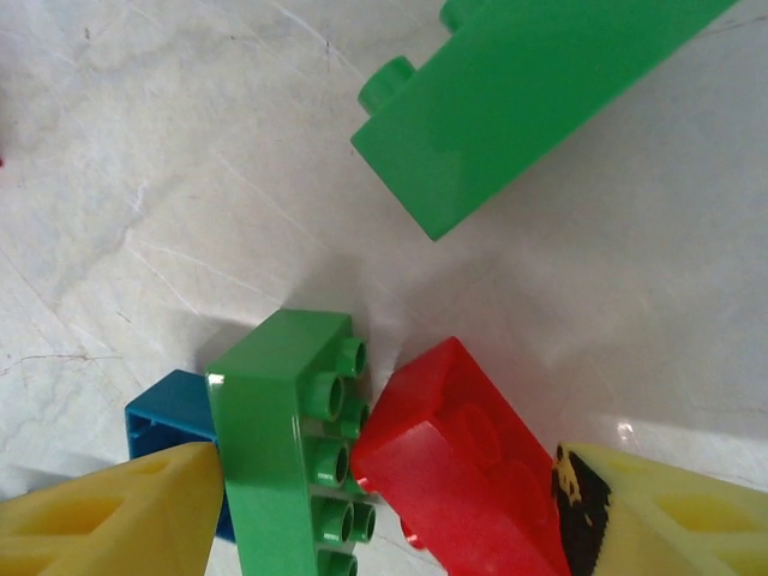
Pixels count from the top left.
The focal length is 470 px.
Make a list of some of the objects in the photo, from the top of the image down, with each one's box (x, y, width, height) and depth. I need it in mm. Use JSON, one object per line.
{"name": "green toy brick", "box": [352, 0, 384, 239], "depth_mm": 58}
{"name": "green toy brick", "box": [206, 310, 170, 266], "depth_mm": 86}
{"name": "red toy brick", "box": [352, 337, 217, 239], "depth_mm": 80}
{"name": "blue toy brick", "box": [125, 370, 110, 172], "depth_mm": 110}

